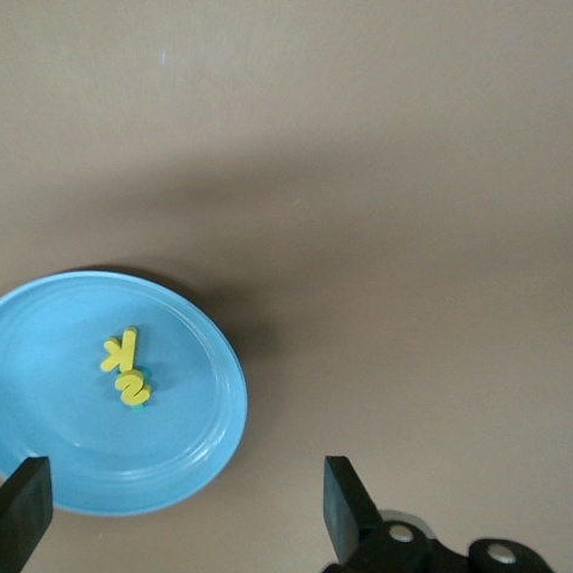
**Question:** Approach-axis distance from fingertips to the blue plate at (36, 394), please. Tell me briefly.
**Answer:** Close to 16.8 cm.

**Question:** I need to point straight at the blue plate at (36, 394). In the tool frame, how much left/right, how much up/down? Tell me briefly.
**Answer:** Shift 12.2 cm to the left and 2.7 cm down.

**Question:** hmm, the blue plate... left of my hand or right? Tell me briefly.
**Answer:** Left, no doubt.

